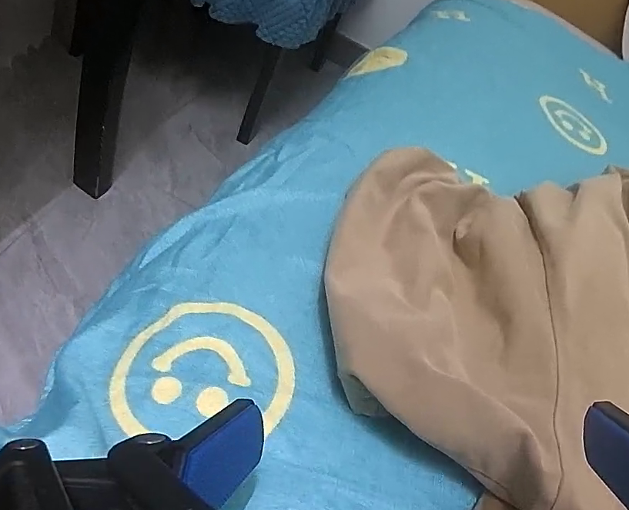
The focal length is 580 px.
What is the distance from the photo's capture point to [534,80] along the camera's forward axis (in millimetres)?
523

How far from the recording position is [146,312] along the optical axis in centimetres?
23.6

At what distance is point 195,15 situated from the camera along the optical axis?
1.169 meters

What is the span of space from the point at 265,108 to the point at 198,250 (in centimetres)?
81.2

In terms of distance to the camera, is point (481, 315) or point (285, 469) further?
point (481, 315)

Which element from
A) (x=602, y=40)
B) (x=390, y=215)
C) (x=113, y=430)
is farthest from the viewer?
(x=602, y=40)

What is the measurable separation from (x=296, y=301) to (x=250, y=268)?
0.027 meters

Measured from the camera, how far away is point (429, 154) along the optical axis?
31.4 cm

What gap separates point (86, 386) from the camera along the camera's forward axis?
19.9 centimetres

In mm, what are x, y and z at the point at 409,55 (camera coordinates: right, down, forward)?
(79, -179, 489)

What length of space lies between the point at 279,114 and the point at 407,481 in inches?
36.22

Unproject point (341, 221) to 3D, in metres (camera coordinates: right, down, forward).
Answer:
(0.012, -0.016, 0.267)

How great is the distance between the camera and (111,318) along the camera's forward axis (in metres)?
0.235

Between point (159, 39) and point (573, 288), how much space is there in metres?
1.041

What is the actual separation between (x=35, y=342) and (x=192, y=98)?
543 mm

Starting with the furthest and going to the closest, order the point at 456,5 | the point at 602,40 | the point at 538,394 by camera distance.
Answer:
the point at 602,40, the point at 456,5, the point at 538,394

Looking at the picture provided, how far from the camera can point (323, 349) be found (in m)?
0.233

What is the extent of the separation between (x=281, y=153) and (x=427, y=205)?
0.104 m

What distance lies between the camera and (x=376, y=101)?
0.405 m

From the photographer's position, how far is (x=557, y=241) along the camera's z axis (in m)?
0.300

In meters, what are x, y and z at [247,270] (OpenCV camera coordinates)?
(-0.030, 0.007, 0.259)

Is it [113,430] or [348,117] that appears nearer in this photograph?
[113,430]

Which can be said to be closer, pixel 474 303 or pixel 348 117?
pixel 474 303
